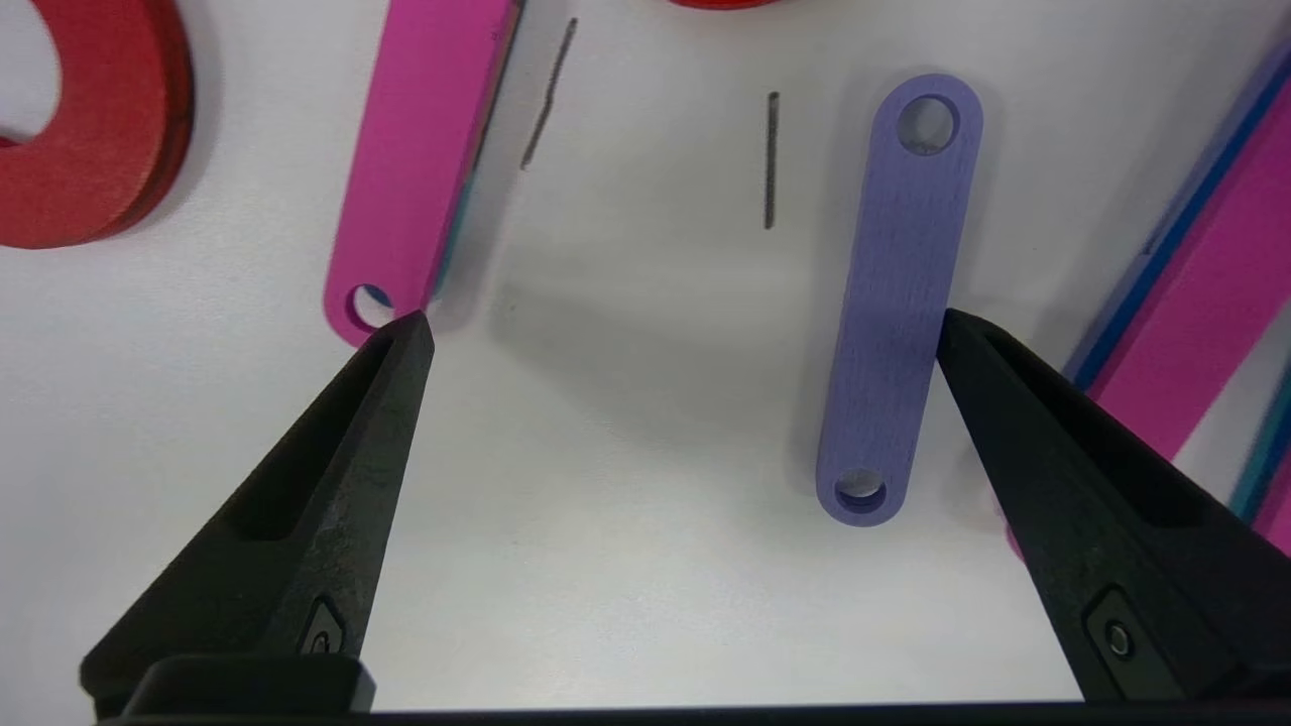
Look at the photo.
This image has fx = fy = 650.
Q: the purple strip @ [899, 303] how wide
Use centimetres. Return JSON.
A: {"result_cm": 1.9}
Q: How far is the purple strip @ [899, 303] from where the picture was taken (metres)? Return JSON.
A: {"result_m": 0.124}
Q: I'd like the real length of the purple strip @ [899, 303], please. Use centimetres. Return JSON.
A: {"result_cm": 9.0}
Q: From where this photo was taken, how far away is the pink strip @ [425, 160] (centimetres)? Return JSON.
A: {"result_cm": 11.9}
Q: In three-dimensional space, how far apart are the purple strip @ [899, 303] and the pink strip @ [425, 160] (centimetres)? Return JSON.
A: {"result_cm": 9.3}
